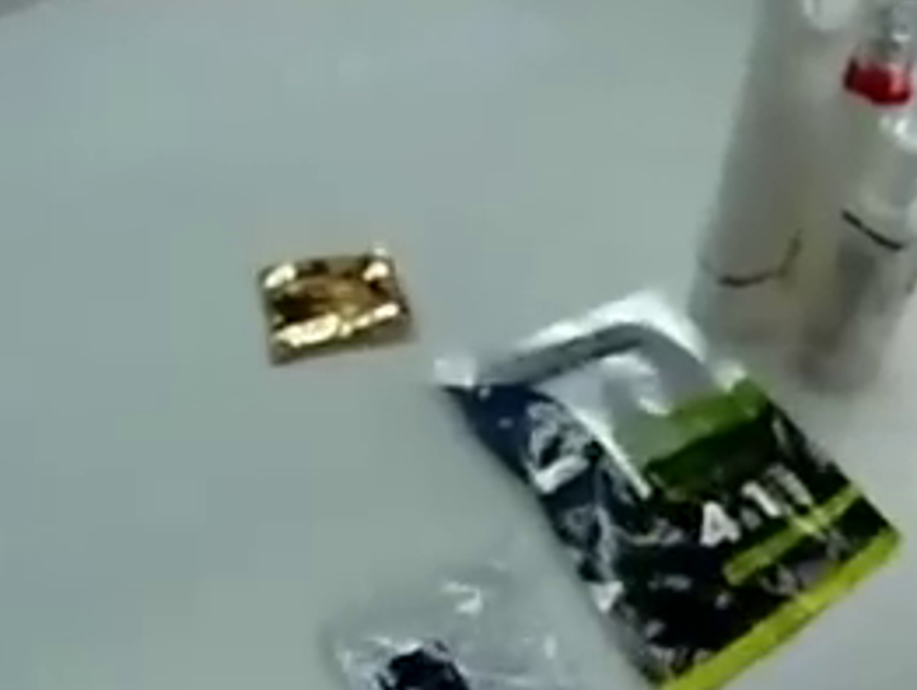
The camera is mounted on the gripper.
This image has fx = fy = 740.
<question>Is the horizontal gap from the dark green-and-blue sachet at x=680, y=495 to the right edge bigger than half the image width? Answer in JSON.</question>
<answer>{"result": "no"}</answer>
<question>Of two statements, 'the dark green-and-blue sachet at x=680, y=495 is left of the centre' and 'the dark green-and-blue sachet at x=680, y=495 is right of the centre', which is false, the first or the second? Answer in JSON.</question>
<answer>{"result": "the first"}</answer>
